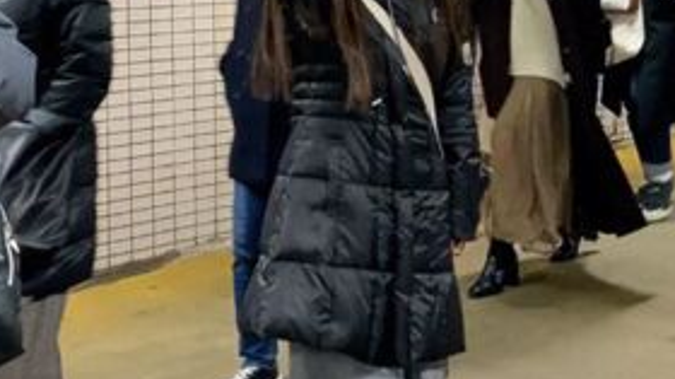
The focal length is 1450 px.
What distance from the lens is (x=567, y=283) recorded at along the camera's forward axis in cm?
538

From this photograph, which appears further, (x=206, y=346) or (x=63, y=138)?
(x=206, y=346)

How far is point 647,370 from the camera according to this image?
443 cm

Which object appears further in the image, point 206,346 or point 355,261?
point 206,346

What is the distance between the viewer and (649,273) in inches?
216

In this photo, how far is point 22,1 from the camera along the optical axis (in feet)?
10.4

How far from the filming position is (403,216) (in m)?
3.02

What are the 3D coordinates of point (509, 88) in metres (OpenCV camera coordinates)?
(0.61, -0.36, 5.12)

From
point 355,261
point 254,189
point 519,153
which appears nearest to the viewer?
point 355,261

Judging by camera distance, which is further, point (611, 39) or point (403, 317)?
point (611, 39)

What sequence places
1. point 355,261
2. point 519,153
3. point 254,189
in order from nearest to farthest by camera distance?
point 355,261 < point 254,189 < point 519,153

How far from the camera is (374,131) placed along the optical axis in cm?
302

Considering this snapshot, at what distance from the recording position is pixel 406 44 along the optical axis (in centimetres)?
307

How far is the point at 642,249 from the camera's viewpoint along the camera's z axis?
5.82 m

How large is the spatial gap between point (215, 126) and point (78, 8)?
8.02 ft

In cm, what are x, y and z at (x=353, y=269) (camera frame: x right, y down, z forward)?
(3, 16, 301)

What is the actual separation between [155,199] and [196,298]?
509 millimetres

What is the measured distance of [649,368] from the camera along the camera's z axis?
4.46 metres

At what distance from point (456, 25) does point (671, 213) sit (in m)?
3.42

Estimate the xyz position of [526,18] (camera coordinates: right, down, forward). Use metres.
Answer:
(0.66, -0.60, 5.02)

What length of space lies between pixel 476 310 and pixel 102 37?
219 cm

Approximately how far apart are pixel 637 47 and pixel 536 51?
83 cm

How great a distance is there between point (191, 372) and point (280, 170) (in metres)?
1.53
